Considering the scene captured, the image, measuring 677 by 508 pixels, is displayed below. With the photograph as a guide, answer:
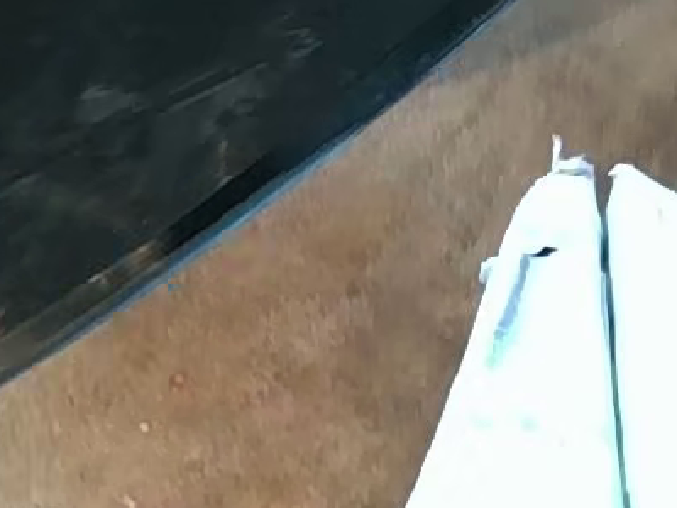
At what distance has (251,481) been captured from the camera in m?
0.602

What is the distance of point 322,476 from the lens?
1.957 feet

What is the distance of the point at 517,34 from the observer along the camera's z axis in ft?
1.864

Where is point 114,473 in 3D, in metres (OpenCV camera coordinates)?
(-0.118, 0.119, 0.615)

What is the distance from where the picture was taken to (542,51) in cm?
56.7

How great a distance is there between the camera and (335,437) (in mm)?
594

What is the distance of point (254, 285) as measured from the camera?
1.960ft

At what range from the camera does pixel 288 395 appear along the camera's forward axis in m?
0.598

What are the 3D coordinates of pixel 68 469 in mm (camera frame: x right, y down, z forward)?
(-143, 117, 619)

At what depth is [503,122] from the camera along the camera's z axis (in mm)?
573

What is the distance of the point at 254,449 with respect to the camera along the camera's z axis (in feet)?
1.973
